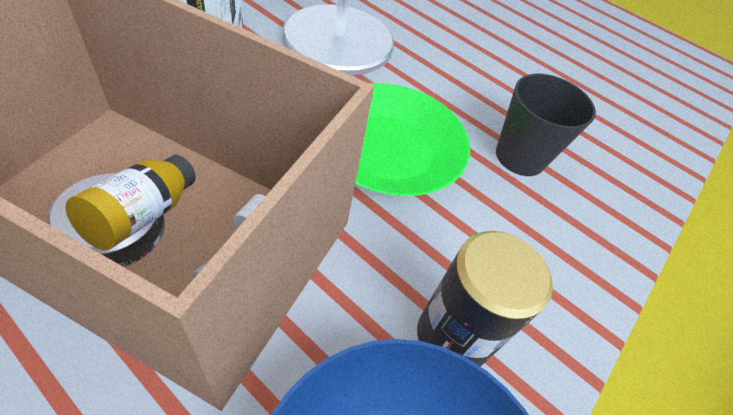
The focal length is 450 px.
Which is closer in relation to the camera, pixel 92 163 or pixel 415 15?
pixel 92 163

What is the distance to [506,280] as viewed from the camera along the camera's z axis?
291mm

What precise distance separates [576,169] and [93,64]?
1.797 feet

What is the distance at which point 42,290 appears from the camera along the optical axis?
12.51 inches

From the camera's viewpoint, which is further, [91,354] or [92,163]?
[92,163]

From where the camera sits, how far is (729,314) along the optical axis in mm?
1579

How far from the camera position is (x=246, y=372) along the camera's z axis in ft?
1.14

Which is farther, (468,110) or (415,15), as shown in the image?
(415,15)

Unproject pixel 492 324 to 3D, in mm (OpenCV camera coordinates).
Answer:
(82, 76, 291)

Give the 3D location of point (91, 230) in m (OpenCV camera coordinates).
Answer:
(-0.200, 0.017, 0.325)

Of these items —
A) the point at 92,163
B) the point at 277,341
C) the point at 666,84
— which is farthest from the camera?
the point at 666,84

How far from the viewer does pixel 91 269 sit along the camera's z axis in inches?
8.15

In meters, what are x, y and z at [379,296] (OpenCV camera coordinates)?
(0.011, 0.081, 0.405)

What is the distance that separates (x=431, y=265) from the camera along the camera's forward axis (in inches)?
17.07

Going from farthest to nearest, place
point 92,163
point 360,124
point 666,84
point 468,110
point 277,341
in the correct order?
point 666,84
point 468,110
point 92,163
point 277,341
point 360,124

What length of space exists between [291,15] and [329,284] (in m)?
0.42

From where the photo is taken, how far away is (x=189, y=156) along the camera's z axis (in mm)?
467

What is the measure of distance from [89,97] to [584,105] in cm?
52.5

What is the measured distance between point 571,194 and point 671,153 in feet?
0.63

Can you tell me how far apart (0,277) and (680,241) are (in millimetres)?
2071

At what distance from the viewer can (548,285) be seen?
29.3 cm

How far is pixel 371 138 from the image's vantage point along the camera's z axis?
522 mm

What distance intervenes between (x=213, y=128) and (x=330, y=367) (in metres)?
0.25
